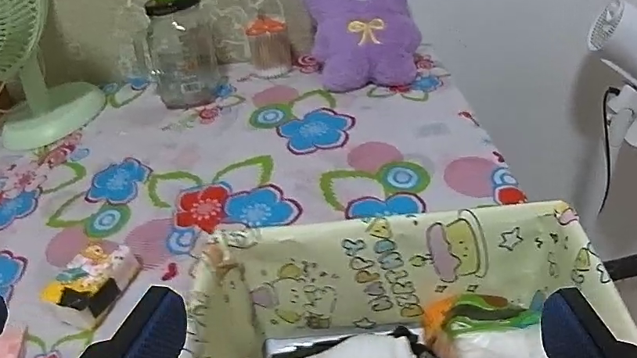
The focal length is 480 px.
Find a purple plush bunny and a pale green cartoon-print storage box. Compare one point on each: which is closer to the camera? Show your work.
Purple plush bunny: pixel (363, 17), depth ~ 57.0 cm
Pale green cartoon-print storage box: pixel (398, 275), depth ~ 25.7 cm
Comparison: 25.7 < 57.0
Closer to the camera: pale green cartoon-print storage box
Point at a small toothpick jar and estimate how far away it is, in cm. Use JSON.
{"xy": [269, 48], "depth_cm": 62.4}
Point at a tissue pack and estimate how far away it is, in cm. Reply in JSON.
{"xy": [492, 345], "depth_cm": 20.0}
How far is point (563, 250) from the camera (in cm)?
23.6
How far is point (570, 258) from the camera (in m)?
0.23
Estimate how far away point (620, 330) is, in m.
0.18
